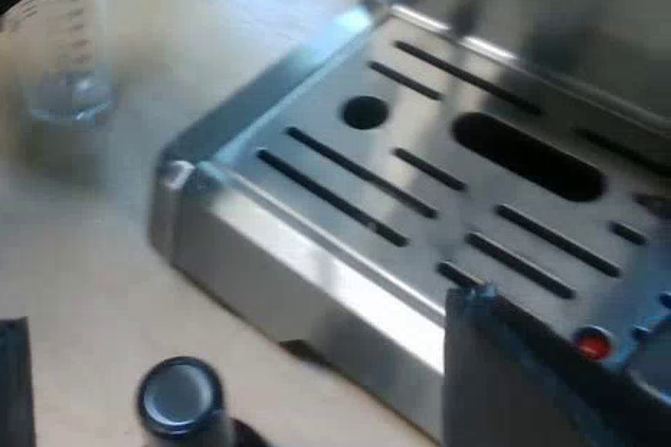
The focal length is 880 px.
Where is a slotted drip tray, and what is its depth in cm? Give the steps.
Pixel: (419, 170)
Opposite edges: (266, 112), (638, 339)
Apparent size = √((638 - 266)² + (339 - 112)²) = 436 px
Physical size ≈ 14.6 cm
Depth = focal length · physical size / apparent size = 880 · 14.6 / 436 = 29.5 cm
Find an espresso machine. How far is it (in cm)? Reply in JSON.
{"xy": [429, 204], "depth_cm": 29.3}
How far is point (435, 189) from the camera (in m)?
0.298
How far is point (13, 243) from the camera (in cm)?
37.5
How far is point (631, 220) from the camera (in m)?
0.281
